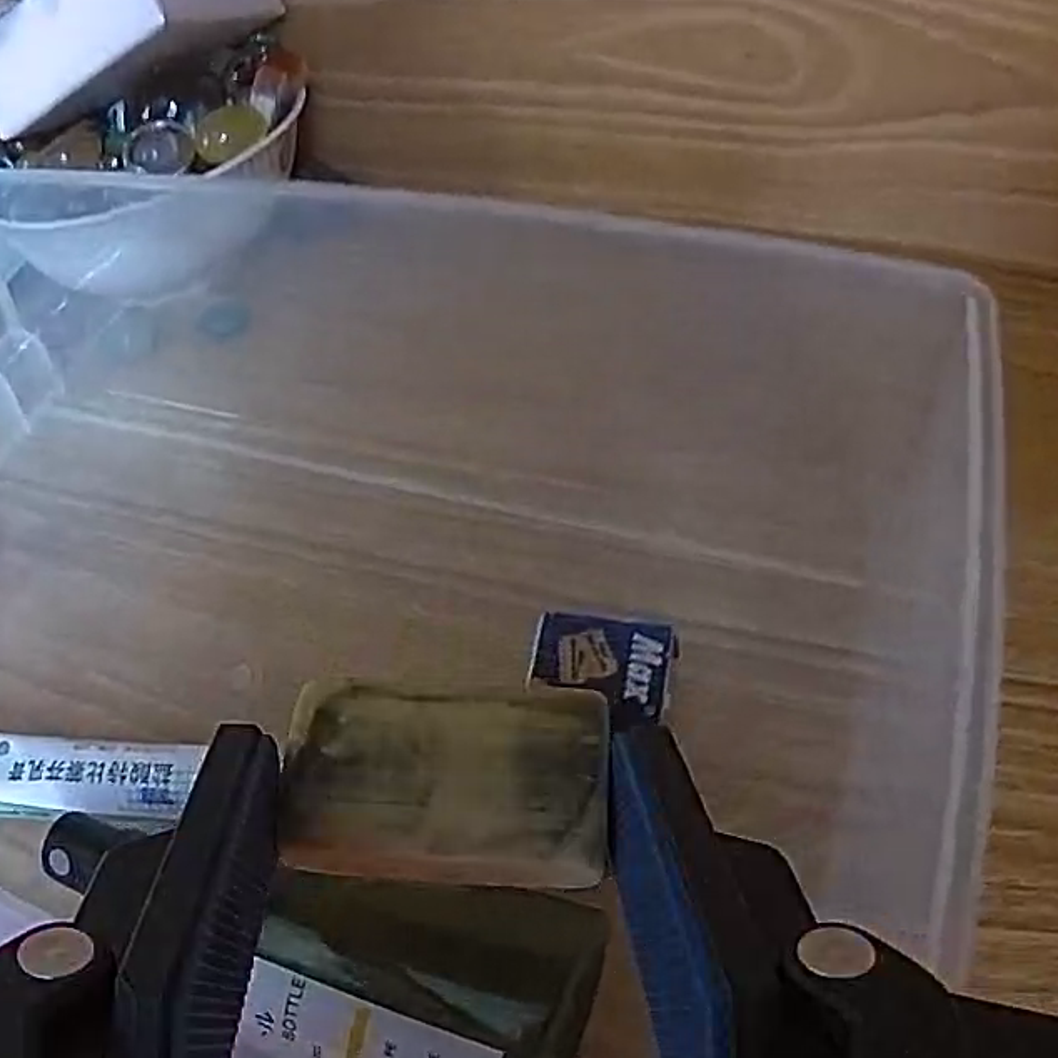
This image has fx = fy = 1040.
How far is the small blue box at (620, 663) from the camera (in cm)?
20.7
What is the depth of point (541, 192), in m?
0.326
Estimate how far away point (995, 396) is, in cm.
14.7
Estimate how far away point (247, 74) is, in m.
0.292
